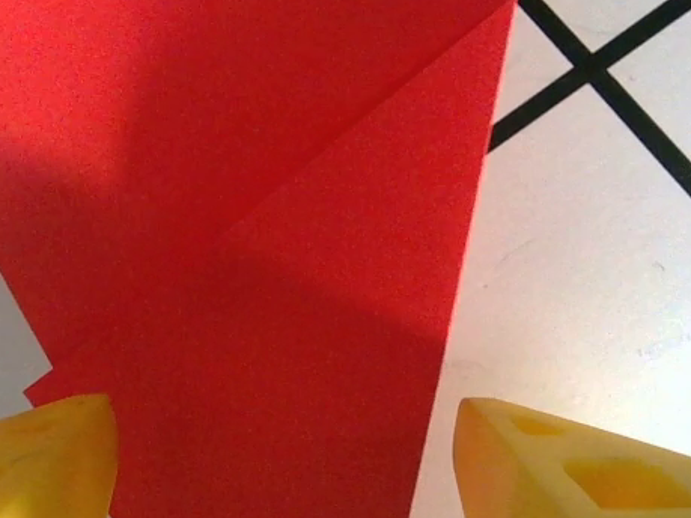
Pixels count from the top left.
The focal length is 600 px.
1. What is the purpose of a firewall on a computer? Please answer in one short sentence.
A firewall monitors network traffic and blocks connections that are not permitted.
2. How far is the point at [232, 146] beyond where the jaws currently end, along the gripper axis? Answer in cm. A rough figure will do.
3 cm
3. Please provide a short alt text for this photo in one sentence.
Flat red material with a diagonal edge across it lies on a white surface marked with crossing lines.
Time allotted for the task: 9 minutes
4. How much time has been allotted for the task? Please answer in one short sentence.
The time allotted for the task is 9 minutes.
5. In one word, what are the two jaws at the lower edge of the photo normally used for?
Gripping
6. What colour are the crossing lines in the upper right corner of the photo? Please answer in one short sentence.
The crossing lines are black.
